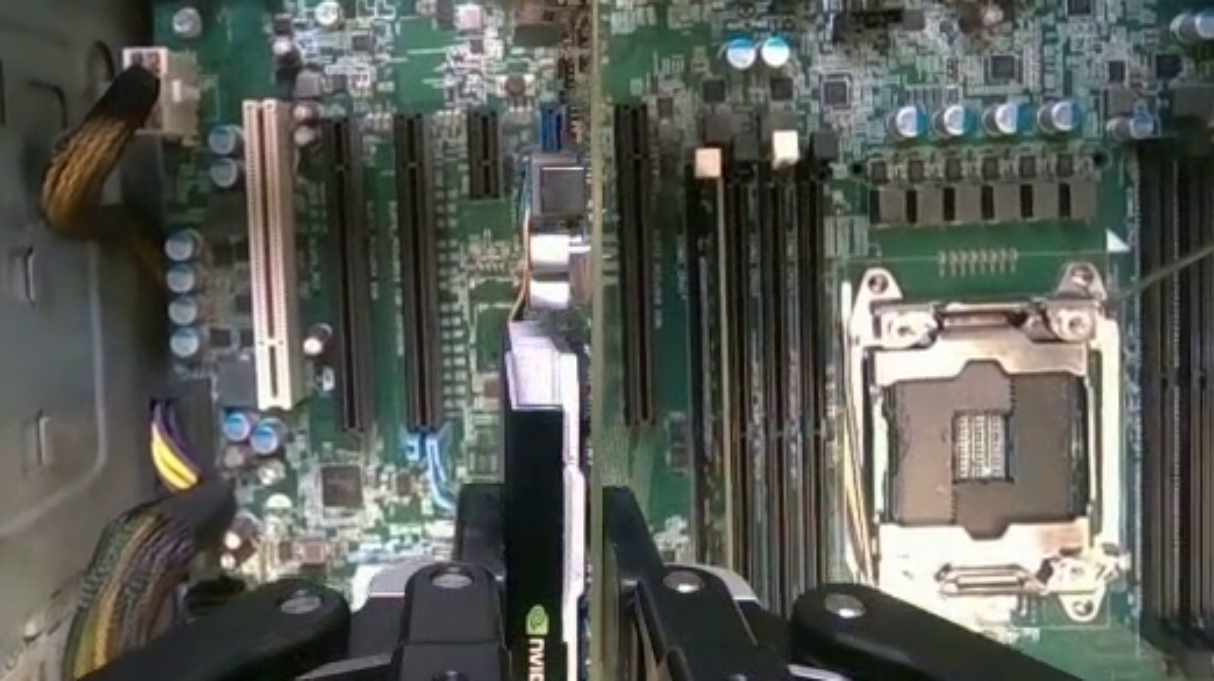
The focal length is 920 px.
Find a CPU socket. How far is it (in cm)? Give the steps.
Pixel: (984, 403)
Edges: (846, 450), (1121, 444)
Apparent size = √((1121 − 846)² + (450 − 444)²) = 275 px
True size ≈ 7.5 cm
Distance from the camera = focal length × true size / apparent size = 920 × 7.5 / 275 = 25.1 cm
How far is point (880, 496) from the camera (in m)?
0.257
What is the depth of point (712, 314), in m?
0.257
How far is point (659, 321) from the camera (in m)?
0.260
